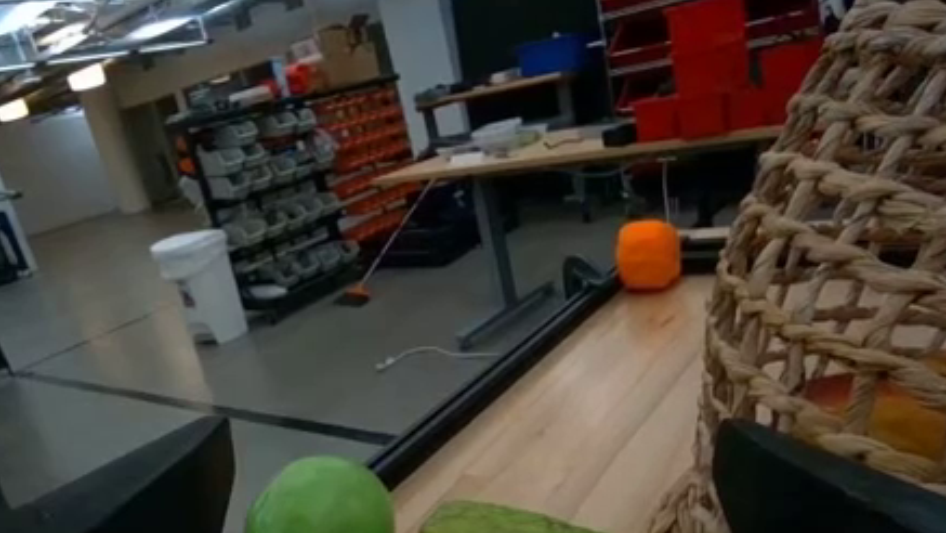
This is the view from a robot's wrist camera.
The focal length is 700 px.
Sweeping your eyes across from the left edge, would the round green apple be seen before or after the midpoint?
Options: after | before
before
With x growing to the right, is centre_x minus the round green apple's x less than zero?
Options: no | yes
no
